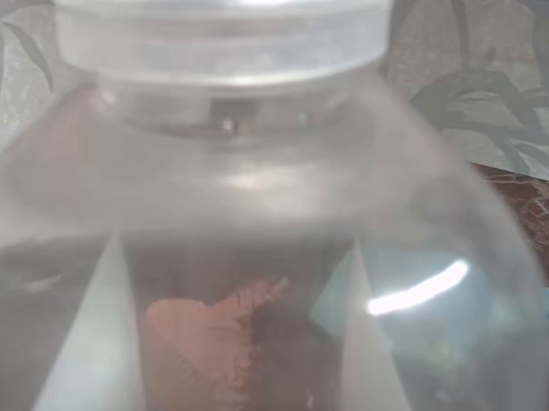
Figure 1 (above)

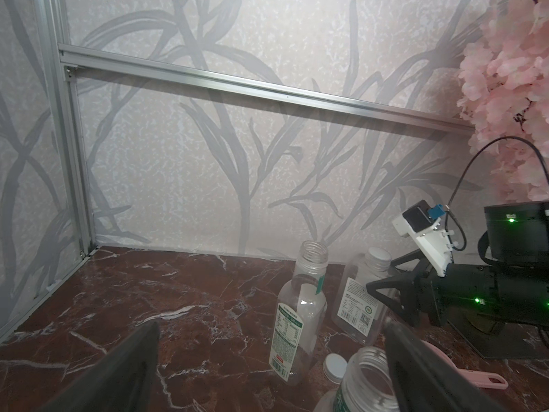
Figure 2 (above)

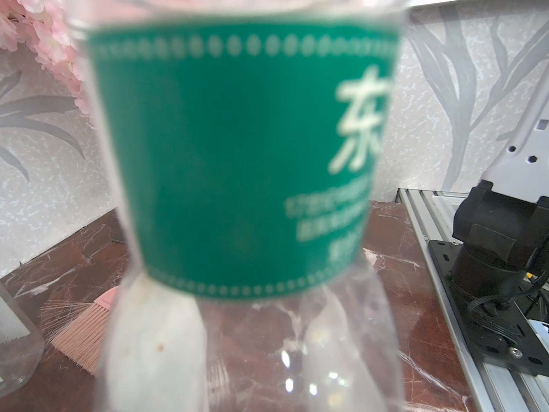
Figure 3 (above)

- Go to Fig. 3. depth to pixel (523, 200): 26.0 centimetres
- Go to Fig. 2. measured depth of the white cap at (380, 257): 39.4 centimetres
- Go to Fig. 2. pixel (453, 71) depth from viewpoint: 55.3 centimetres
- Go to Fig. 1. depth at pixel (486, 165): 65.9 centimetres
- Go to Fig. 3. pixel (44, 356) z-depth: 26.6 centimetres
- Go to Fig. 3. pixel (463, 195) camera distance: 60.3 centimetres
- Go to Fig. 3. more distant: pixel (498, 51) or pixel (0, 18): Pixel (498, 51)
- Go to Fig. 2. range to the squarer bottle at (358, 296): 41.5 centimetres
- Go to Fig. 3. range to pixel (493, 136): 54.1 centimetres
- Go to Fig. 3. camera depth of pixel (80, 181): 53.2 centimetres
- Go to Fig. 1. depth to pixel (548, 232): 52.9 centimetres
